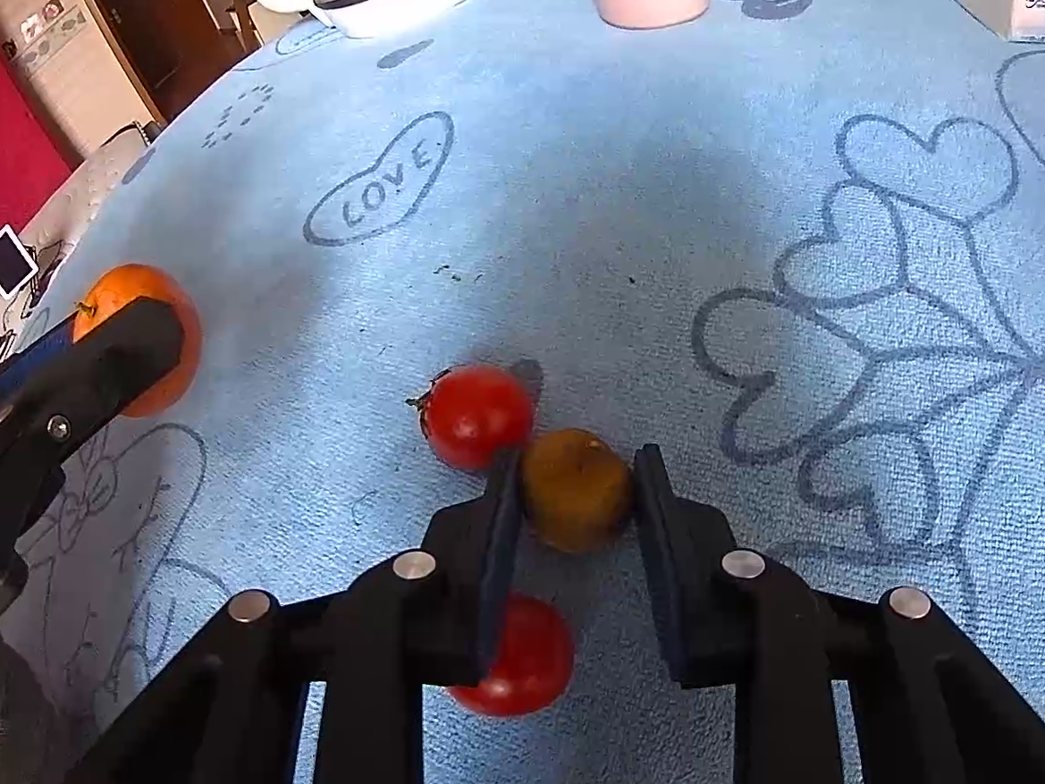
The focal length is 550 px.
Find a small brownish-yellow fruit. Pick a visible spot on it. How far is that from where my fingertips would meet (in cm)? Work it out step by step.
Where the fingertips would meet: pixel (578, 476), depth ≈ 12.9 cm
Small brownish-yellow fruit: pixel (577, 488), depth ≈ 11.1 cm
Forward = object depth - fingertip depth = 11.1 - 12.9 = -1.8 cm
Right of the fingertips ≈ 0.0 cm
Down from the fingertips ≈ -0.2 cm
Straight-line distance = √(forward² + right² + down²) = √((-1.8)² + 0.0² + (-0.2)²) = 1.8 cm
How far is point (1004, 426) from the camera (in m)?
0.109
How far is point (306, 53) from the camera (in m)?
0.342
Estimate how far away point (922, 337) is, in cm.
12.9
